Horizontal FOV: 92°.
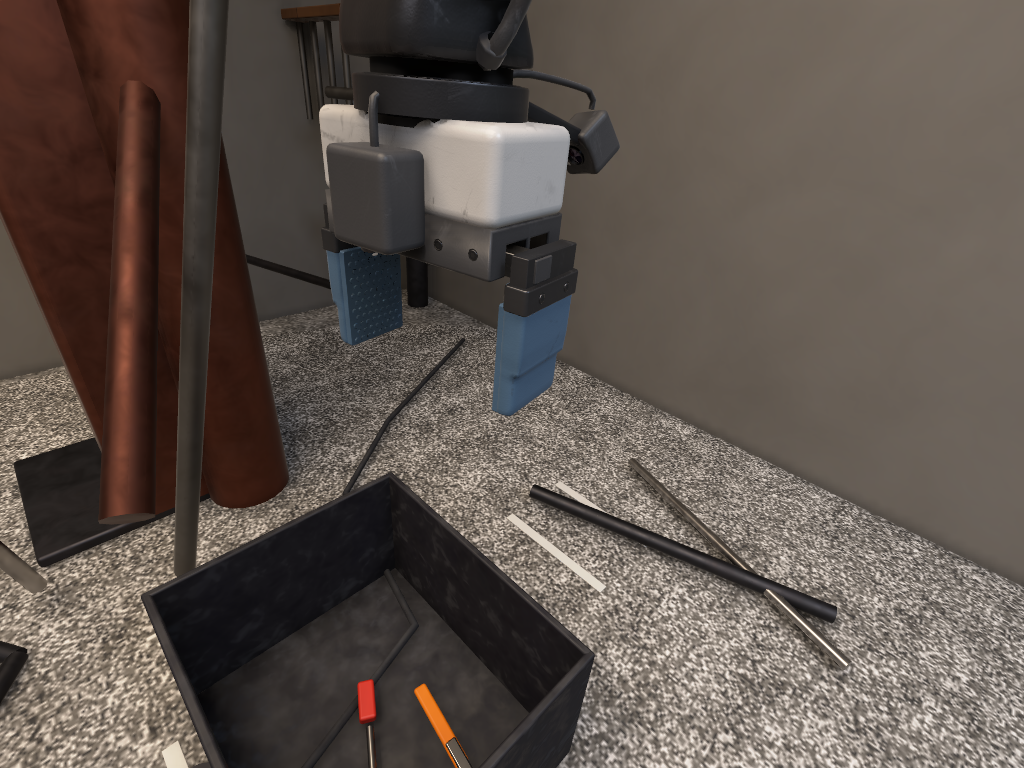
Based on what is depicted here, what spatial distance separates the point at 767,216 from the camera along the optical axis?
1.27 metres

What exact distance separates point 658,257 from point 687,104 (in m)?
0.41

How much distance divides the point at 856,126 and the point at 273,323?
6.605 feet

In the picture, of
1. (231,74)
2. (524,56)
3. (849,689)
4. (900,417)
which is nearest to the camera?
(524,56)

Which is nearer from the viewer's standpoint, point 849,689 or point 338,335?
point 849,689

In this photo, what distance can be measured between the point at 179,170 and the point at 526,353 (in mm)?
889

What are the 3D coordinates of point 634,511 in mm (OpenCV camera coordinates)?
(310, 322, 1256)

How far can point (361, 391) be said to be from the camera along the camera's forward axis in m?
1.65

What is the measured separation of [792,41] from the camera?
1124 millimetres

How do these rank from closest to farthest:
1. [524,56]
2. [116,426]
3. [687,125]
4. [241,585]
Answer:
1. [524,56]
2. [116,426]
3. [241,585]
4. [687,125]

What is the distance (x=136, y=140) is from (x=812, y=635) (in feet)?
4.62

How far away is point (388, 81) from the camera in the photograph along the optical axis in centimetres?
17.2

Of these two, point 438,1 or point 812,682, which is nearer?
point 438,1

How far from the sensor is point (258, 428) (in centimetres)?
110.5

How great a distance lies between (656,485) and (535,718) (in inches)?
31.81

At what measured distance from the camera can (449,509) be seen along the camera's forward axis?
121.5cm

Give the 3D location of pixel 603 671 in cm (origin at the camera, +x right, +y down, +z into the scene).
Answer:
(16.5, 51.9, 89.7)

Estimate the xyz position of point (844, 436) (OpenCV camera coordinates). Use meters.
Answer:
(0.873, 0.138, 1.305)

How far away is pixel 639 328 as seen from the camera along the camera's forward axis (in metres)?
1.65

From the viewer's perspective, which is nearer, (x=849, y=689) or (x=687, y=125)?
(x=849, y=689)

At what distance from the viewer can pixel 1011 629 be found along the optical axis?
103.6cm

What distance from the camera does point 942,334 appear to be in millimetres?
1098

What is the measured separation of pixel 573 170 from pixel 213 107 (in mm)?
526
